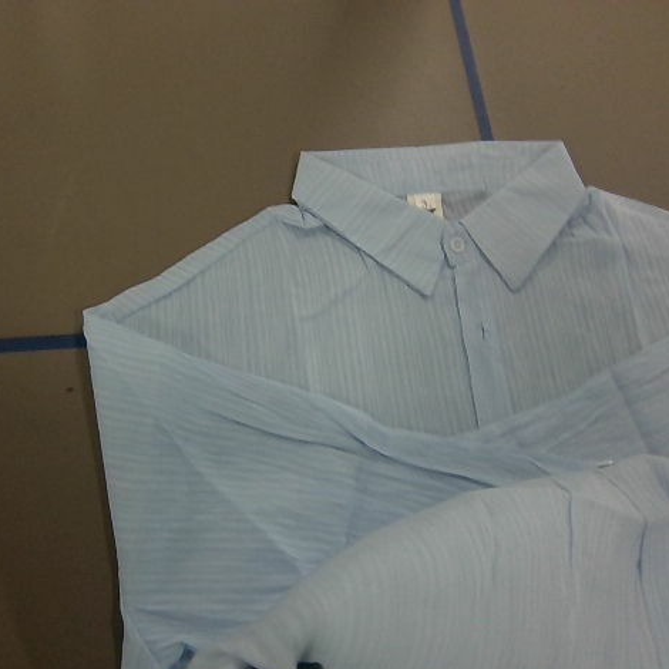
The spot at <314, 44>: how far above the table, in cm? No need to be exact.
Roughly 0cm
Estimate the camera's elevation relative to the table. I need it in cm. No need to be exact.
Roughly 43cm
